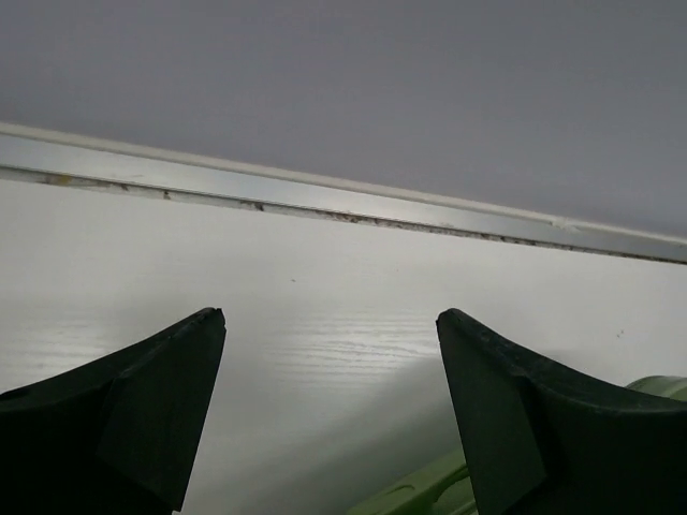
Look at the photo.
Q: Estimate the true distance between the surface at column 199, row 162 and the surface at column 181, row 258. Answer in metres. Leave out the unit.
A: 0.072
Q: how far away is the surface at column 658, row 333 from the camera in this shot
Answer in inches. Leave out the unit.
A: 19.2
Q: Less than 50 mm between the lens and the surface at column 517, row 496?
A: nope
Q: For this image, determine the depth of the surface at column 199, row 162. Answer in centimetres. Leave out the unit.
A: 30.8
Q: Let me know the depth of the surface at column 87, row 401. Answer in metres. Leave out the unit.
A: 0.069
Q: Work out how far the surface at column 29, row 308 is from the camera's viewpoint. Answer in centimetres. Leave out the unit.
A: 25.5
